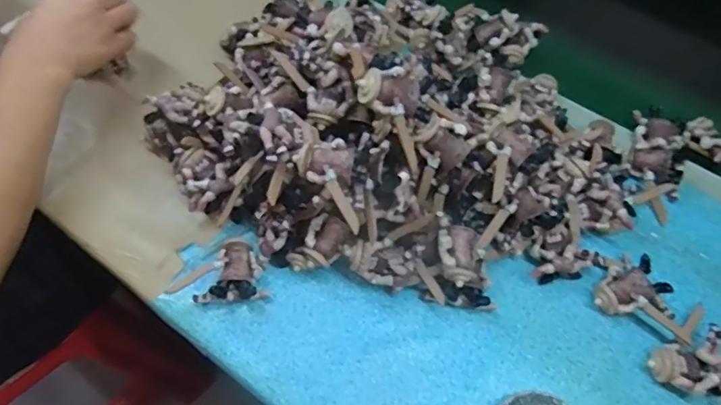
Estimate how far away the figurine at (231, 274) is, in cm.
47.0
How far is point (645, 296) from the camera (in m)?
0.45
